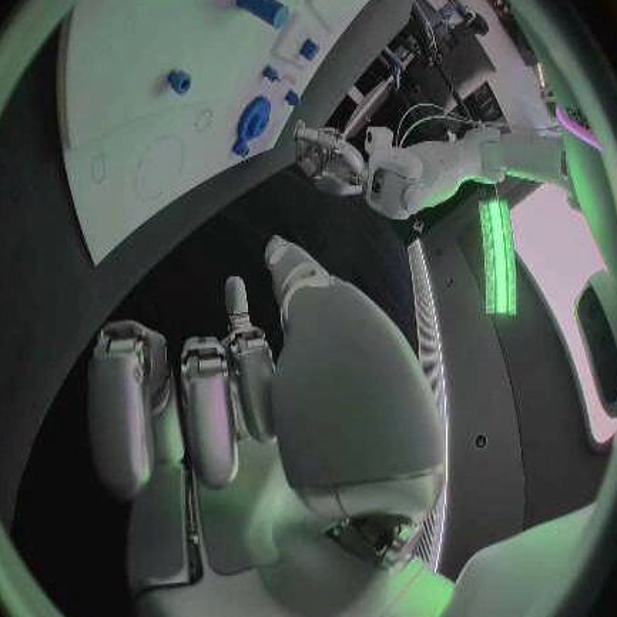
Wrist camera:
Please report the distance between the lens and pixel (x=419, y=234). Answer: 2.712 metres
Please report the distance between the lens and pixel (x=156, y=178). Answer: 0.141 metres
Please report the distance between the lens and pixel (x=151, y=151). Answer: 0.113 metres
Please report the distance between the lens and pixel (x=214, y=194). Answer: 0.304 metres
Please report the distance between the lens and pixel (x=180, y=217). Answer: 0.244 metres
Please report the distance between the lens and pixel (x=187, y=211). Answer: 0.253 metres
